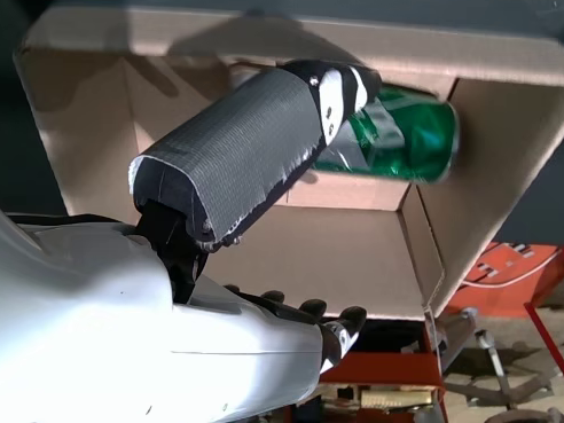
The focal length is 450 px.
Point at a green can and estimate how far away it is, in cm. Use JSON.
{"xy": [404, 136], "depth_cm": 25.1}
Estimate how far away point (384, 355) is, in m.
1.181
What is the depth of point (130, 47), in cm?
16.8
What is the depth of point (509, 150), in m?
0.217
